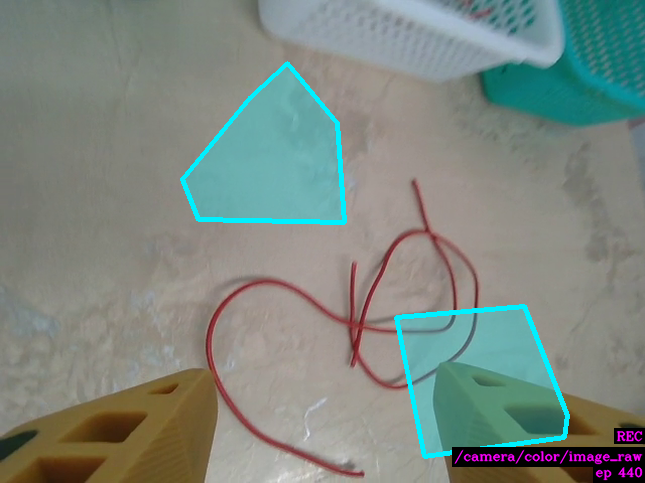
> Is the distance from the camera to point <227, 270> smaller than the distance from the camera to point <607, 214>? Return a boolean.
True
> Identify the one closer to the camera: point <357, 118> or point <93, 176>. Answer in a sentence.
Depth-wise, of point <357, 118> and point <93, 176>, the nearer is point <93, 176>.
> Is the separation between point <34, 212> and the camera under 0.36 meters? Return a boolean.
True
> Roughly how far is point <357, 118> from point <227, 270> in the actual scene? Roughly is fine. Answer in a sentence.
The estimated distance from point <227, 270> to point <357, 118> is 0.17 meters.
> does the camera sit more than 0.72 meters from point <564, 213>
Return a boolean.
False
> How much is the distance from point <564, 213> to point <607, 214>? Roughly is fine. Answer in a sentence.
The direct distance between point <564, 213> and point <607, 214> works out to 0.11 meters.
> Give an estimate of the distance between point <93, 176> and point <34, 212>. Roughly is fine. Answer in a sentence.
The vector from point <93, 176> to point <34, 212> has a length of 0.03 meters.
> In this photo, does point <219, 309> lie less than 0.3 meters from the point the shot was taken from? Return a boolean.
True
